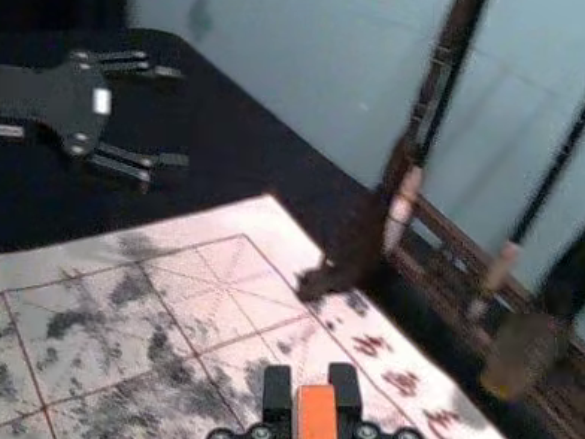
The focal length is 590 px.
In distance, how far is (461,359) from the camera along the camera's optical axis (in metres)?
0.44

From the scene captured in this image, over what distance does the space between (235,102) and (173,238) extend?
276 mm

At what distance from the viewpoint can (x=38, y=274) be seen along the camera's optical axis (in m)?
0.42

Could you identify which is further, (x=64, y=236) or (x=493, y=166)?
(x=493, y=166)

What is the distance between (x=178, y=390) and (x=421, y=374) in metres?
0.17

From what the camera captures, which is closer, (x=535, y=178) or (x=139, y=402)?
(x=139, y=402)

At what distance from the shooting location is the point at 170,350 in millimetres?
392

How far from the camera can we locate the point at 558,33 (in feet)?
1.39

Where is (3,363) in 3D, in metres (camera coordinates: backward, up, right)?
(-0.355, -0.087, -0.175)

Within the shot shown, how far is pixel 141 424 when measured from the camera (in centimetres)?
34.6

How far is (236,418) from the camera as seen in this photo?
36.3 cm

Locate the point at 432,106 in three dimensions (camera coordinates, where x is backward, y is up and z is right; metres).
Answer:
(-0.380, 0.073, 0.090)

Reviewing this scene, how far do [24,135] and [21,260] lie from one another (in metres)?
0.11

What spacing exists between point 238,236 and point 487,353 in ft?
0.73

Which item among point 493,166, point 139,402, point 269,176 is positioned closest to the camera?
point 139,402

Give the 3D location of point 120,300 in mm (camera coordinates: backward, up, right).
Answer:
(-418, -58, -123)

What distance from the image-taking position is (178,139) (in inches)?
24.00

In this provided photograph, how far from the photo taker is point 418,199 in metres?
0.40

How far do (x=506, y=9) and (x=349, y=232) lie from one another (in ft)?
0.70

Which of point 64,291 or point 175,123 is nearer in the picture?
point 64,291

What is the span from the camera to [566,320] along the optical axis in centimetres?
30.1

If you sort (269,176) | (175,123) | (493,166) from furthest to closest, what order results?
1. (175,123)
2. (269,176)
3. (493,166)

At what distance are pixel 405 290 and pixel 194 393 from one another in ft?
0.66
